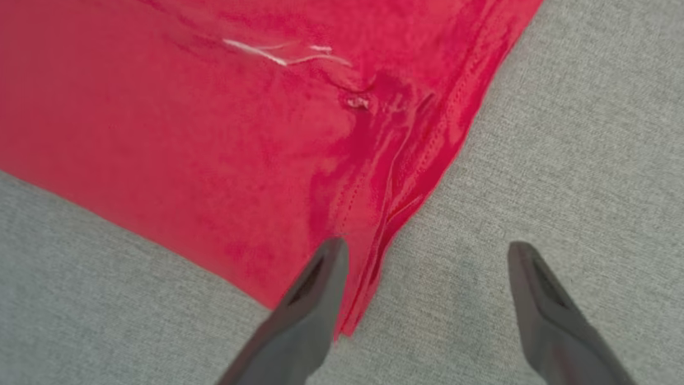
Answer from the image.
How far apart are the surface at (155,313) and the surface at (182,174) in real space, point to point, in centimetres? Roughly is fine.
6 centimetres
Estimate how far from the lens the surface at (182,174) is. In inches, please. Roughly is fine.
7 inches
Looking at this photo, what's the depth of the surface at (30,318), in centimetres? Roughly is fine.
21 centimetres
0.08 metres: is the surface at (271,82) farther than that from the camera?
yep
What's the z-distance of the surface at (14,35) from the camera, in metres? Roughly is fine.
0.20 metres
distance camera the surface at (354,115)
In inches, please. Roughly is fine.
7 inches
